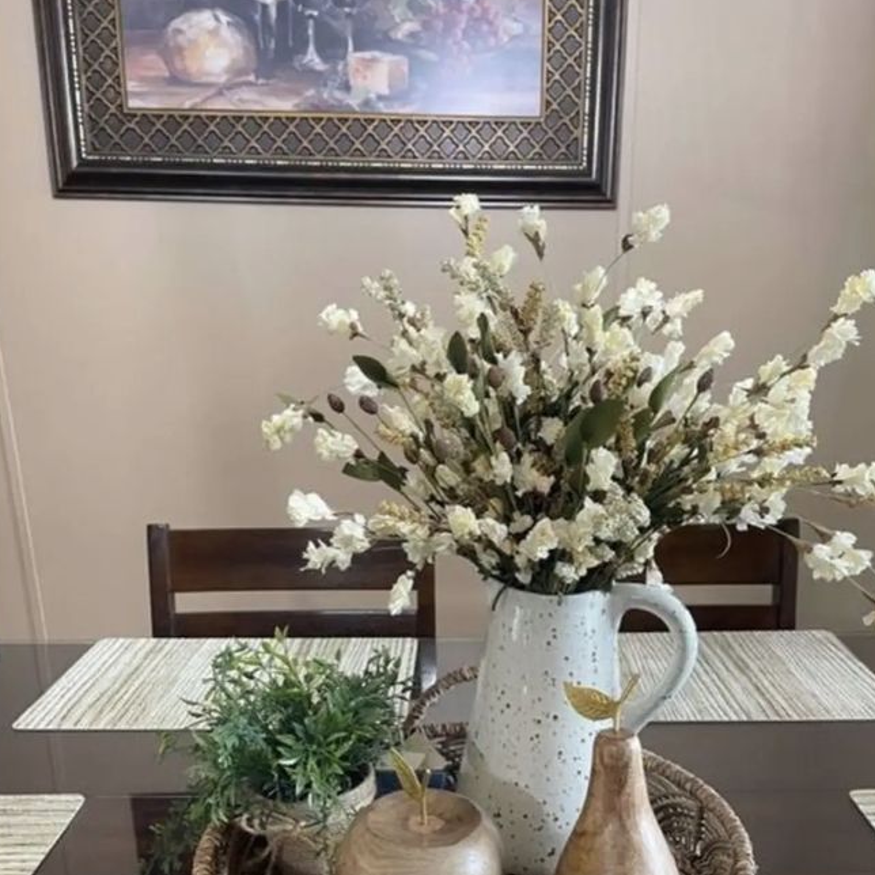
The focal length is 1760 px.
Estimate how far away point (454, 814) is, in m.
1.262
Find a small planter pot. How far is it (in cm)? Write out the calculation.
Location: (310, 834)
Opposite edges: (275, 864), (374, 781)
Apparent span = sqrt((374 - 275)^2 + (864 - 781)^2) = 129 px
Actual span: about 10.1 cm
Distance = focal length * actual span / apparent span = 1760 * 10.1 / 129 = 137.8 cm
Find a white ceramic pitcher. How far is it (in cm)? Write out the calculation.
Location: (541, 716)
Opposite edges: (506, 866), (614, 586)
Apparent span = sqrt((614 - 506)^2 + (866 - 586)^2) = 300 px
Actual span: about 23.4 cm
Distance = focal length * actual span / apparent span = 1760 * 23.4 / 300 = 137.3 cm
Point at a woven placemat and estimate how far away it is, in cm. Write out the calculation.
Location: (167, 680)
Opposite edges: (18, 718), (415, 641)
Apparent span = sqrt((415 - 18)^2 + (718 - 641)^2) = 404 px
Actual span: about 44.5 cm
Distance = focal length * actual span / apparent span = 1760 * 44.5 / 404 = 193.9 cm
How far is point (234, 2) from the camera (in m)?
2.613
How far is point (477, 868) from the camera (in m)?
1.235
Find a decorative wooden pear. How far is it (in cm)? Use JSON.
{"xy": [617, 874], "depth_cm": 122.3}
